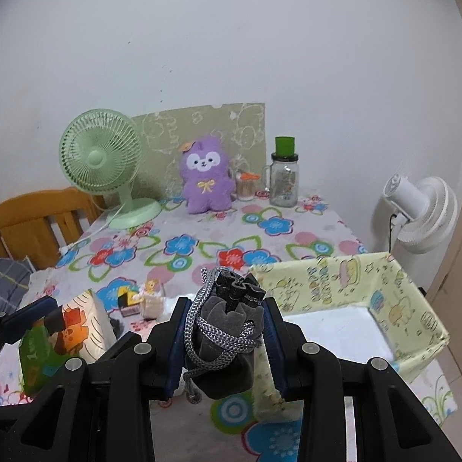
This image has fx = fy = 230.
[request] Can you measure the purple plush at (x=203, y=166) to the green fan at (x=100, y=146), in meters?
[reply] About 0.274 m.
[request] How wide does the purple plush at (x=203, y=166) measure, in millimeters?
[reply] About 126 mm.
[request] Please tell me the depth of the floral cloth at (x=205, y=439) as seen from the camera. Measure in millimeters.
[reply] About 179 mm.
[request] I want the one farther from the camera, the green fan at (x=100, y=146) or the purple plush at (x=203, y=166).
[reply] The purple plush.
